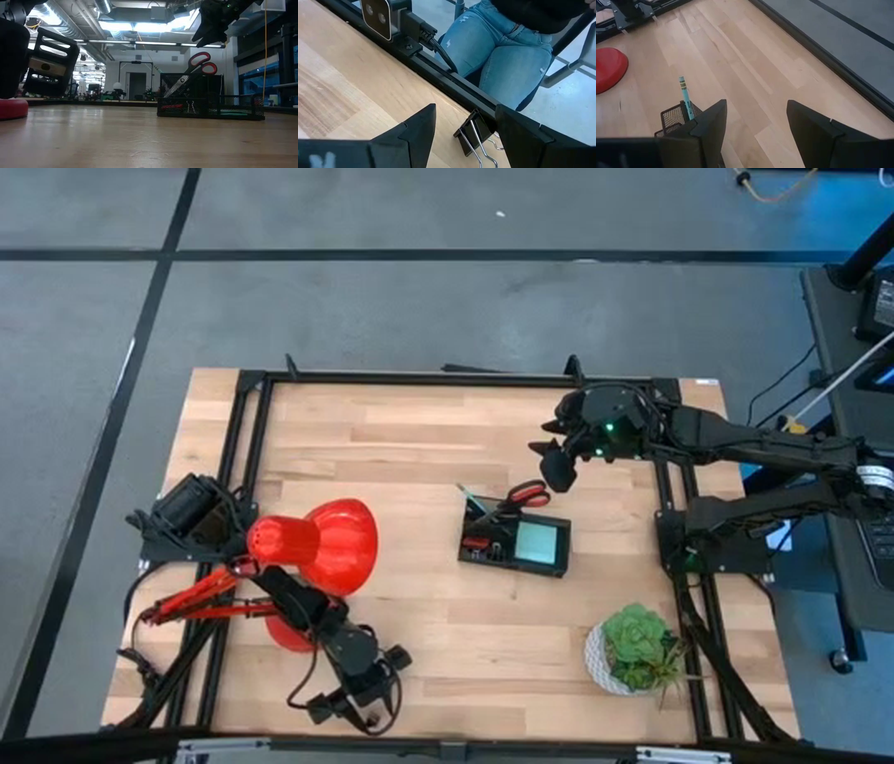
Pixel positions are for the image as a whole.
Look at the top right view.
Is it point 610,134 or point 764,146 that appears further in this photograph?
point 610,134

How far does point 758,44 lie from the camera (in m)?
0.430

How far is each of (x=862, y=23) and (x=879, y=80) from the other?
708 millimetres

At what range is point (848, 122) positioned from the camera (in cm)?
30.1

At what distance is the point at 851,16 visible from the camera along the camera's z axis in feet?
5.418

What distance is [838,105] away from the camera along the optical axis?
0.320m

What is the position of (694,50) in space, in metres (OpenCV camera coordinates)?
(-0.147, -0.100, 0.448)

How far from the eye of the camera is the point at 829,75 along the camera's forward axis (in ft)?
1.174

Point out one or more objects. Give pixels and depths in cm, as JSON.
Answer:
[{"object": "pale teal pen", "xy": [685, 99], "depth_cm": 24.4}]

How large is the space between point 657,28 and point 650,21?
0.194 ft

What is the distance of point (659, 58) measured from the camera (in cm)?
44.8

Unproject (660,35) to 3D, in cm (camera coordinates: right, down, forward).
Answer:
(-27.9, -16.0, 49.9)

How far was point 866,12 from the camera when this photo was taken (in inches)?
65.16

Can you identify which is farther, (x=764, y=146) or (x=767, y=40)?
(x=767, y=40)

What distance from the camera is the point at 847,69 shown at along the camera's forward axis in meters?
0.341

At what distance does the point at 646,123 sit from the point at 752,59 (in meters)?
0.300

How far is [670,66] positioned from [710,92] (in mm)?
156

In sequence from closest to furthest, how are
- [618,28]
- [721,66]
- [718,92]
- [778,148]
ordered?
[778,148] < [718,92] < [721,66] < [618,28]
